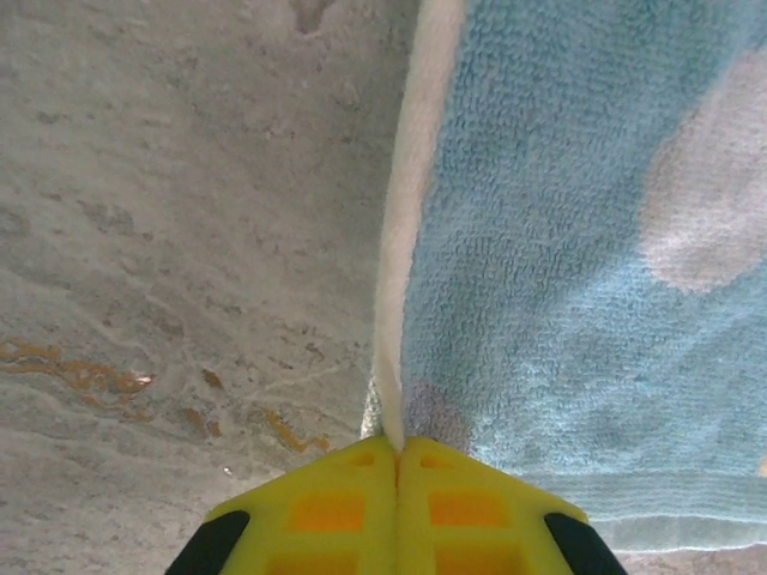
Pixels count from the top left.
- To aim at the towel located at column 571, row 300, where should the TCP go, across and up or down? (Unit: cm) Answer in JSON. Use signs: + is right and down.
- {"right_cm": 3.4, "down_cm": -3.0}
